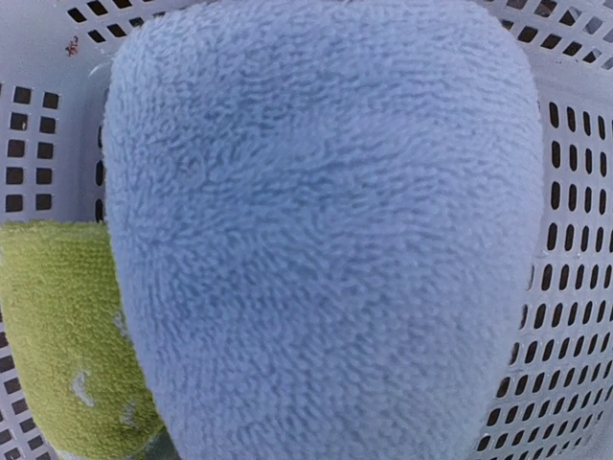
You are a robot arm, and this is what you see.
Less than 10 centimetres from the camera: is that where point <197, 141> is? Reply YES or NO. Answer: YES
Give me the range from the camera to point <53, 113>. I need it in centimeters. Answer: 9.6
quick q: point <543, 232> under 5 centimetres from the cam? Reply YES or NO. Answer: NO
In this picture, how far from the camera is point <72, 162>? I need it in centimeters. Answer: 10.8
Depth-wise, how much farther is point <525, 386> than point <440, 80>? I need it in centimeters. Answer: 5.8
